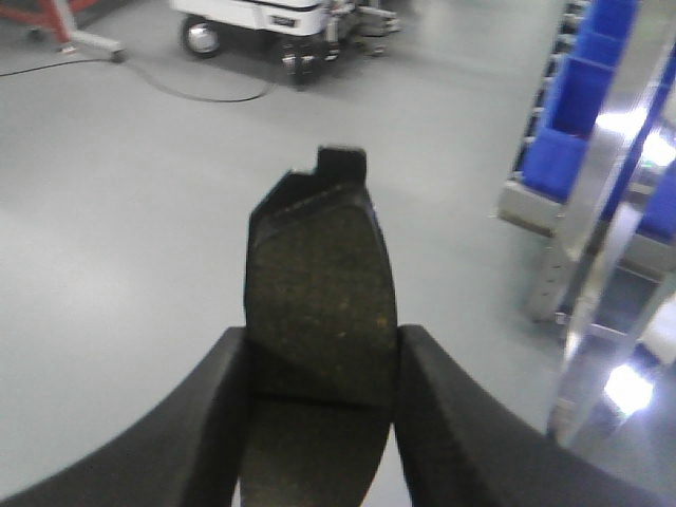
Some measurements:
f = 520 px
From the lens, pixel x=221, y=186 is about 1.71 m away.
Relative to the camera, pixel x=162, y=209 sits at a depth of 1.64 m.
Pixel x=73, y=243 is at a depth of 1.55 m.
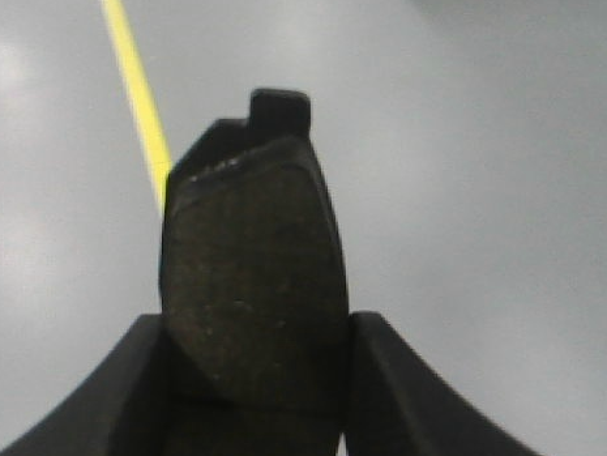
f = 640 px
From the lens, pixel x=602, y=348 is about 1.31 m away.
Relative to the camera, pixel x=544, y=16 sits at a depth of 2.15 m.
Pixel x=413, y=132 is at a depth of 1.73 m.
